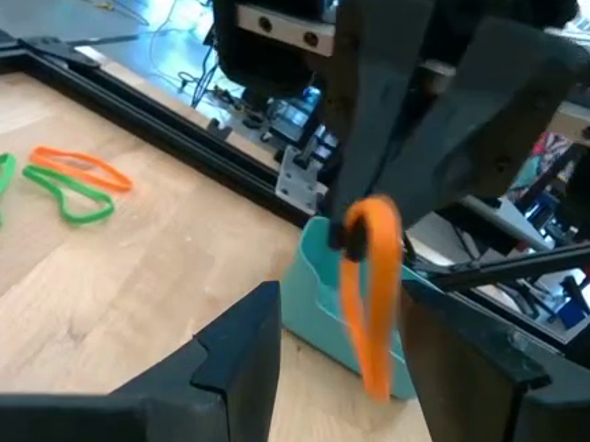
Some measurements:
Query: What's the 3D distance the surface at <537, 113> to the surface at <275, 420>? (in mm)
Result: Around 212 mm, point to point.
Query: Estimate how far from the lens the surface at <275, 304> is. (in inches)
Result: The surface at <275, 304> sits about 3.6 in away.
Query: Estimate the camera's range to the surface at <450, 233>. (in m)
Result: The camera is 0.829 m from the surface at <450, 233>.
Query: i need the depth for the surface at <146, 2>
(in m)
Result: Depth: 4.368 m.
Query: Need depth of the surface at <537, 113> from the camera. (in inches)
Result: The surface at <537, 113> sits about 5.1 in away.
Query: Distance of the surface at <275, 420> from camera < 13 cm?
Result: no
